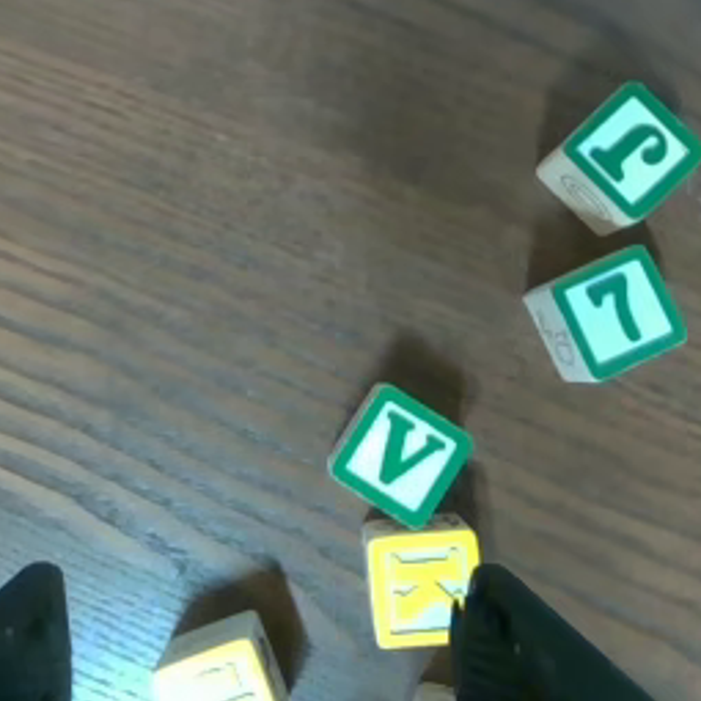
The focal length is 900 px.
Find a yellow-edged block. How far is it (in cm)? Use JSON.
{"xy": [421, 562], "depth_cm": 24.4}
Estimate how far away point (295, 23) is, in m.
0.29
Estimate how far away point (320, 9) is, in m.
0.29
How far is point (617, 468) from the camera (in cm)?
27.3
